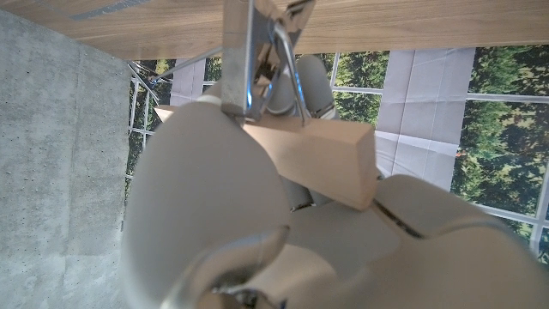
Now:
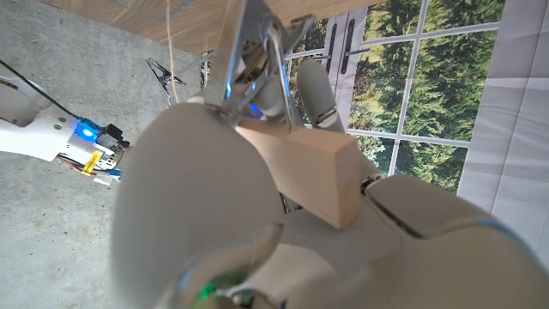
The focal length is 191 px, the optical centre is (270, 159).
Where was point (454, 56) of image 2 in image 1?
[355, 109]
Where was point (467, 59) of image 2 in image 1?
[363, 113]
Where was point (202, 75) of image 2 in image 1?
[132, 85]
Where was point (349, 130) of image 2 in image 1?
hidden
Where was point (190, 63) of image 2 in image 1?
[117, 69]
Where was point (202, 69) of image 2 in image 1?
[133, 78]
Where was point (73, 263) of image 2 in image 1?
out of view
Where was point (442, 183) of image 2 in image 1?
hidden
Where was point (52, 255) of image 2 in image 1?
out of view
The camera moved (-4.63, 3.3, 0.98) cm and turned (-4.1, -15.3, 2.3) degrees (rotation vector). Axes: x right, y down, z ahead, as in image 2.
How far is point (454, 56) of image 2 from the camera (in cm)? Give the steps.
Match in image 1: (355, 109)
Lens distortion: small, but non-square pixels can throw off triangulation
Depth by eye ≈ 37.8 cm
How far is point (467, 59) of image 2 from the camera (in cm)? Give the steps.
Match in image 1: (363, 113)
Lens distortion: small, but non-square pixels can throw off triangulation
Depth by eye ≈ 36.6 cm
